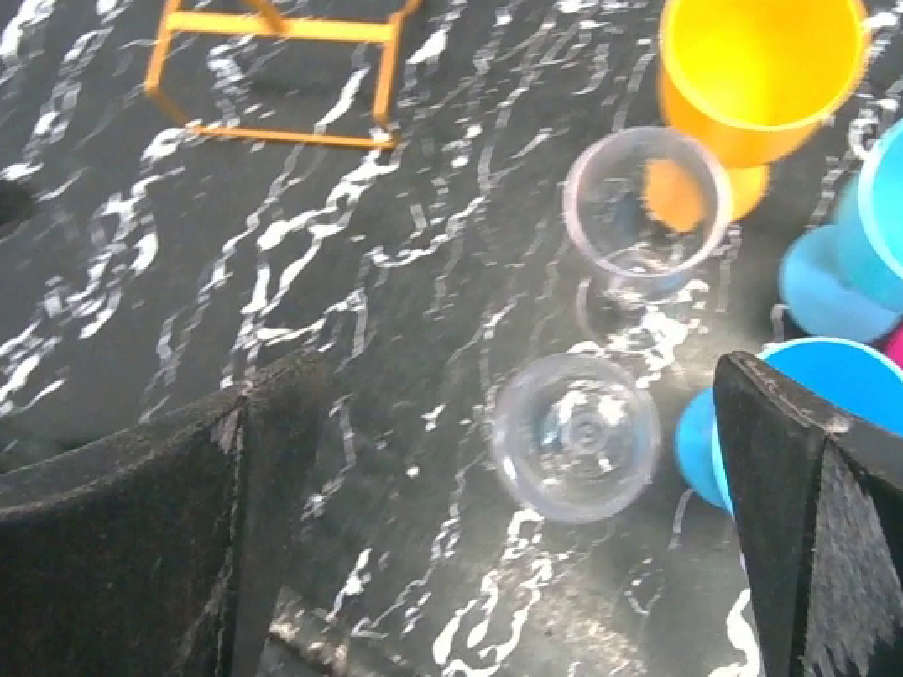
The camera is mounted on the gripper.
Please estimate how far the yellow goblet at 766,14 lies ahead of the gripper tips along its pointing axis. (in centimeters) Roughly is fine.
23 cm
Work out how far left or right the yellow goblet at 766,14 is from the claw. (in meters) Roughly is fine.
0.11 m to the right
